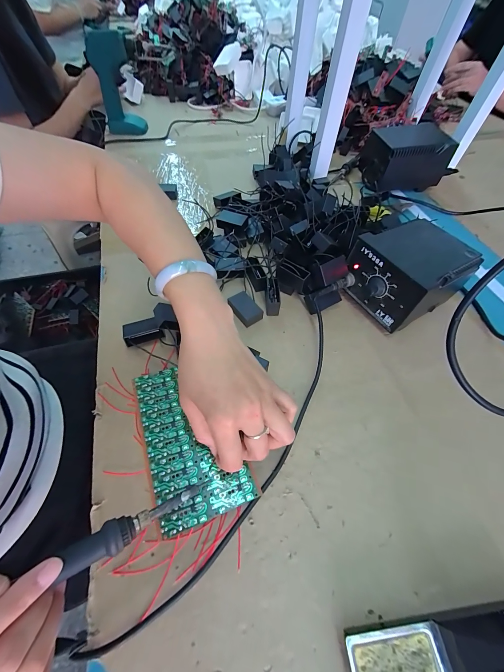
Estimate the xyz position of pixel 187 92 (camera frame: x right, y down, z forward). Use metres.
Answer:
(-0.197, -0.748, 0.805)

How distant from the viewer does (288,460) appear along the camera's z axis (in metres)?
0.273

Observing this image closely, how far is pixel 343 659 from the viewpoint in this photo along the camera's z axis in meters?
0.201

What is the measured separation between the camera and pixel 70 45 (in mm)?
1433

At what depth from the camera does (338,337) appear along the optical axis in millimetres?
363

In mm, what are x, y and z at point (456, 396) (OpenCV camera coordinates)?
(238, 70, 305)

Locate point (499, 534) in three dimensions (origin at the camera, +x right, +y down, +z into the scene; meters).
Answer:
(0.225, 0.180, 0.238)

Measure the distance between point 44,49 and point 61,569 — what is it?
1317 millimetres

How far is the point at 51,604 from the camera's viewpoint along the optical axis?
0.170 meters

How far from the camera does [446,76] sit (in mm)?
846

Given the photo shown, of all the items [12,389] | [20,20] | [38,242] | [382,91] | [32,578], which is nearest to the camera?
[32,578]

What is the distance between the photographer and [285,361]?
13.43 inches

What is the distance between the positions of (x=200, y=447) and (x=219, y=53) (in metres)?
1.081

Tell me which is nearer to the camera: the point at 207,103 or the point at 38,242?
the point at 207,103

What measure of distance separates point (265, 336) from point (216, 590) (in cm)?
25.8

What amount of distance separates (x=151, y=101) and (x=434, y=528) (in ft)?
3.928

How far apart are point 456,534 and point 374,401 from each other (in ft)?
0.437

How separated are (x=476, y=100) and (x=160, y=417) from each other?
2.711 feet

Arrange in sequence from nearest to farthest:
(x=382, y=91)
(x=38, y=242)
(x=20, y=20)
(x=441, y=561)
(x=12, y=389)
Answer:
(x=441, y=561) → (x=12, y=389) → (x=382, y=91) → (x=20, y=20) → (x=38, y=242)

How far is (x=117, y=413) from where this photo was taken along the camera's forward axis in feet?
0.963

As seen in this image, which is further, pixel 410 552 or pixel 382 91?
pixel 382 91

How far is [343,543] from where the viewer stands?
0.239 m
